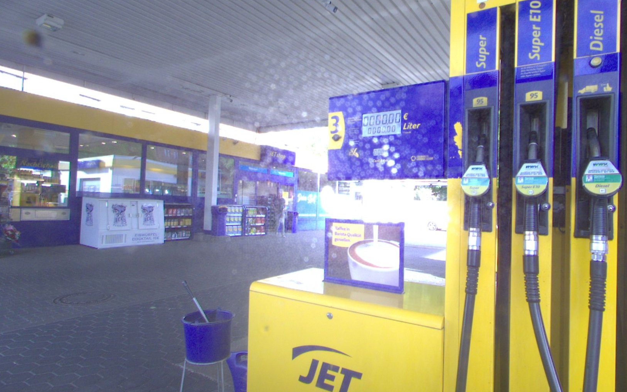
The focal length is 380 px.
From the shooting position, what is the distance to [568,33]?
4.01ft

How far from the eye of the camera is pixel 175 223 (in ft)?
38.7

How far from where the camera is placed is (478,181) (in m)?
1.18

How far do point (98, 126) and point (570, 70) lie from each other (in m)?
11.3

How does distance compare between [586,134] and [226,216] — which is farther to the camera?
[226,216]

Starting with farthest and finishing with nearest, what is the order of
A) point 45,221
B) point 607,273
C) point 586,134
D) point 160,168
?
point 160,168 → point 45,221 → point 607,273 → point 586,134

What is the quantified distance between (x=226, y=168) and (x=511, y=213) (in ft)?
61.4

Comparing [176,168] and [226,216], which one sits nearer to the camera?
[226,216]

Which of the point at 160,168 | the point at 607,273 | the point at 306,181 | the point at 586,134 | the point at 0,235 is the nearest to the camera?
the point at 586,134

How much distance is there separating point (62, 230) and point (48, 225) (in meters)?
0.34

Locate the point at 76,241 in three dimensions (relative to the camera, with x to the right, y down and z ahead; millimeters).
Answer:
(-6112, 1125, 9913)

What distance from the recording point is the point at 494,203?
1.15 m

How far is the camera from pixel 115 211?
385 inches

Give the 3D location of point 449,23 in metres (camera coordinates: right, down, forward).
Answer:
(0.42, -0.51, 1.16)

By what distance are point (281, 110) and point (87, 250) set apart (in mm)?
7896

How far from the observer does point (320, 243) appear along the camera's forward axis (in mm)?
13326

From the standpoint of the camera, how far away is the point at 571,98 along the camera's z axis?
1032 mm

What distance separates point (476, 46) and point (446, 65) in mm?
107

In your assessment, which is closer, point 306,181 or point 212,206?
point 212,206

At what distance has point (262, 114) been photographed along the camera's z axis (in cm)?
1497

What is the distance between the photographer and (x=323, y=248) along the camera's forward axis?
12418 millimetres

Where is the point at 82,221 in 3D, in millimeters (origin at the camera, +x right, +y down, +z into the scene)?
(-5968, 636, 9958)

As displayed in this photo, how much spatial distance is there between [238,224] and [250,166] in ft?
7.69
